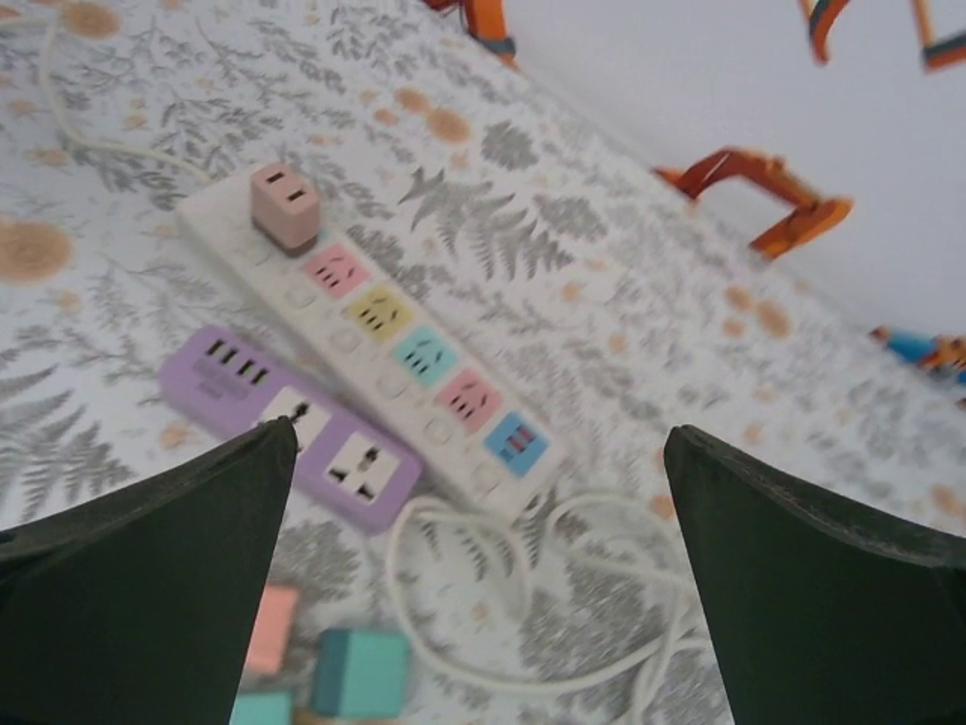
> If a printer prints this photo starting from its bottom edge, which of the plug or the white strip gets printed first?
the white strip
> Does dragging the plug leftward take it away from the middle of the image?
yes
